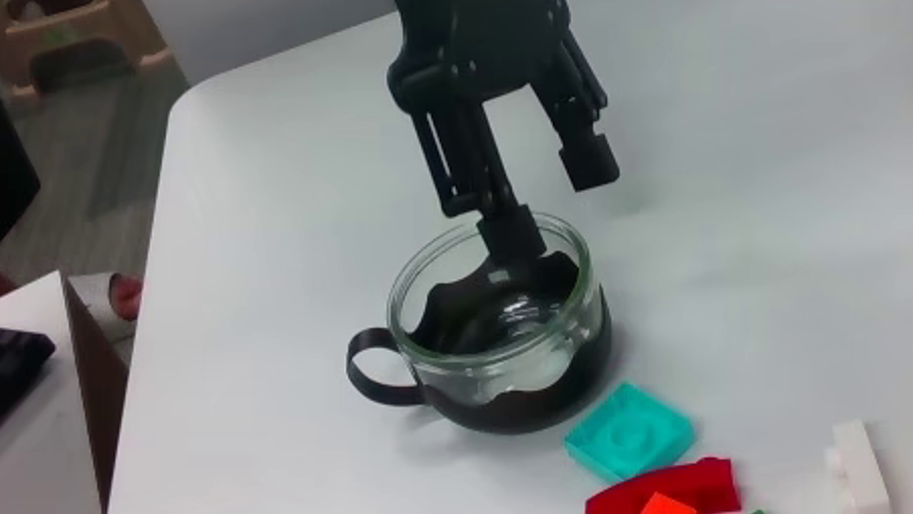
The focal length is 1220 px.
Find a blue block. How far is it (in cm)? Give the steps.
Pixel: (634, 434)
Endpoints: (596, 472), (663, 405)
Apparent span = √((663 - 596)² + (472 - 405)²) = 95 px
Physical span ≈ 3.2 cm
Distance = focal length × physical span / apparent span = 1220 × 3.2 / 95 = 41.1 cm
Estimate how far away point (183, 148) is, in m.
0.669
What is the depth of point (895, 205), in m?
0.462
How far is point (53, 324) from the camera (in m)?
0.935
